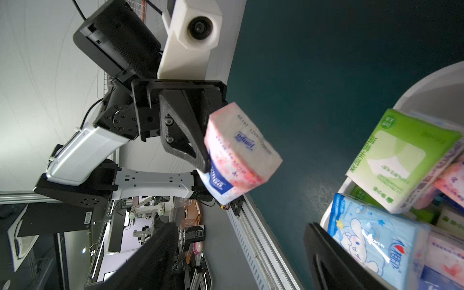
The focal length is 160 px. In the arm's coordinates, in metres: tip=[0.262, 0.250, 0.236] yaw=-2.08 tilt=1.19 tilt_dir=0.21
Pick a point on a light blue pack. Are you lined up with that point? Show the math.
Light blue pack: pixel (384, 240)
Spot straight below the gripper: (361, 221)
Error right in the image ≈ 0.016 m
Error up in the image ≈ -0.013 m
Image right, in the arm's axes = (cos(yaw), sin(yaw)) = (cos(-2.08), sin(-2.08)) = (-0.487, -0.873)
Image up, in the arm's axes = (-sin(yaw), cos(yaw)) = (0.873, -0.487)
Move = error right × image right + error up × image up = 0.016 × (-0.487, -0.873) + (-0.013) × (0.873, -0.487) = (-0.019, -0.008) m
Goal = tip + move = (0.262, 0.250) + (-0.019, -0.008) = (0.243, 0.242) m
Distance to move = √((-0.019)² + (-0.008)²) = 0.021 m
Lined up (within 0.02 m)? 0.021 ≥ 0.02, so no
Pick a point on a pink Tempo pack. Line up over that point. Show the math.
Pink Tempo pack: pixel (232, 171)
Spot straight below the gripper: (361, 221)
Error right in the image ≈ -0.001 m
Error up in the image ≈ 0.034 m
Image right, in the arm's axes = (cos(yaw), sin(yaw)) = (cos(-2.08), sin(-2.08)) = (-0.487, -0.873)
Image up, in the arm's axes = (-sin(yaw), cos(yaw)) = (0.873, -0.487)
Move = error right × image right + error up × image up = -0.001 × (-0.487, -0.873) + 0.034 × (0.873, -0.487) = (0.030, -0.016) m
Goal = tip + move = (0.262, 0.250) + (0.030, -0.016) = (0.292, 0.234) m
Distance to move = √(0.030² + (-0.016)²) = 0.034 m
Already lined up (within 0.02 m)? 0.034 ≥ 0.02, so no
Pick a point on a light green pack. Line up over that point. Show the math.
Light green pack: pixel (409, 149)
Spot straight below the gripper: (361, 221)
Error right in the image ≈ 0.049 m
Error up in the image ≈ 0.057 m
Image right, in the arm's axes = (cos(yaw), sin(yaw)) = (cos(-2.08), sin(-2.08)) = (-0.487, -0.873)
Image up, in the arm's axes = (-sin(yaw), cos(yaw)) = (0.873, -0.487)
Move = error right × image right + error up × image up = 0.049 × (-0.487, -0.873) + 0.057 × (0.873, -0.487) = (0.026, -0.071) m
Goal = tip + move = (0.262, 0.250) + (0.026, -0.071) = (0.288, 0.179) m
Distance to move = √(0.026² + (-0.071)²) = 0.076 m
Already lined up (within 0.02 m)? 0.076 ≥ 0.02, so no
